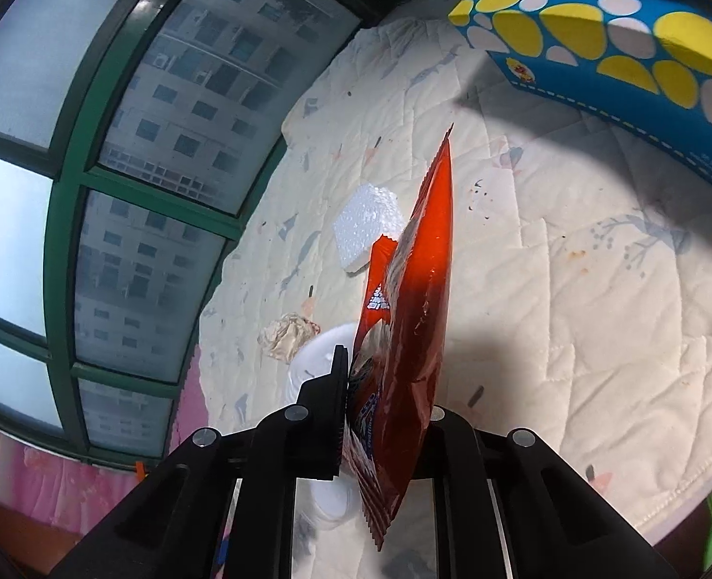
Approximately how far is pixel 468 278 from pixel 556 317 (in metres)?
0.067

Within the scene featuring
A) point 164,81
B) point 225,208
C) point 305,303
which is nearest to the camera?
point 305,303

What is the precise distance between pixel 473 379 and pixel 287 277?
294 millimetres

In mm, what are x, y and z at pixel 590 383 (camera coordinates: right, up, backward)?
(119, -49, -112)

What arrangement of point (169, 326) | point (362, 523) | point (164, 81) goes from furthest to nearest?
1. point (169, 326)
2. point (164, 81)
3. point (362, 523)

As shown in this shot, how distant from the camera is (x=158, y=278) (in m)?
0.651

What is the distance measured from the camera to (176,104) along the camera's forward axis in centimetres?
44.6

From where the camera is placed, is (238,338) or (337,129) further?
(238,338)

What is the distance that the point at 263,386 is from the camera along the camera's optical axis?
15.22 inches

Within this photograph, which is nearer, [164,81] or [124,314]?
[164,81]

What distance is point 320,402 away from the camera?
0.088 m

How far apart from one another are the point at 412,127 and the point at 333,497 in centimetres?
37.3

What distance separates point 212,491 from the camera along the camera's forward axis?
0.171ft

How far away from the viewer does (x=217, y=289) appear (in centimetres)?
68.3

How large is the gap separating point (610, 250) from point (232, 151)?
0.672m

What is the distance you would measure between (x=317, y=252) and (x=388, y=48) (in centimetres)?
34.6

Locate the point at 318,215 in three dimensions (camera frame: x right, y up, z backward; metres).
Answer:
(-0.048, 0.095, -0.377)

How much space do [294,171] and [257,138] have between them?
18.6 cm

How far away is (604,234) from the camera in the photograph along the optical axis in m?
0.120

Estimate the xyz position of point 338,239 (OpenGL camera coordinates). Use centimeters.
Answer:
(-1.6, 4.7, -27.9)

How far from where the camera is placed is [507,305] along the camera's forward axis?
0.163 m

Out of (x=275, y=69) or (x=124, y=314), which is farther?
(x=124, y=314)

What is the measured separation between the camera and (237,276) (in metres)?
0.579
